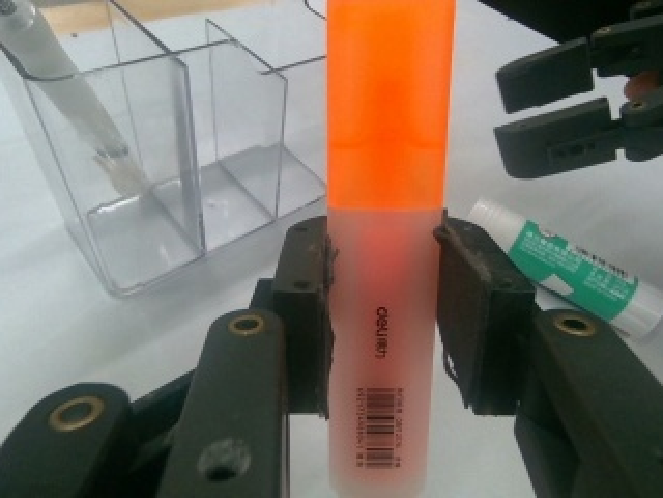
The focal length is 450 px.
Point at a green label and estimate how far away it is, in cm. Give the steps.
Location: (556, 264)
Opposite edges: (514, 241), (627, 302)
Span in the image = sqrt((627 - 514)^2 + (302 - 241)^2) = 128 px
True span: about 5.6 cm
Depth = focal length * true span / span in the image = 450 * 5.6 / 128 = 19.7 cm
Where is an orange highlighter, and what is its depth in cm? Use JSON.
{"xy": [388, 36], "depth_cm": 8.1}
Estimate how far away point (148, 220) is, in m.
0.172
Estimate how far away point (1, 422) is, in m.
0.152
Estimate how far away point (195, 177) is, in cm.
17.2
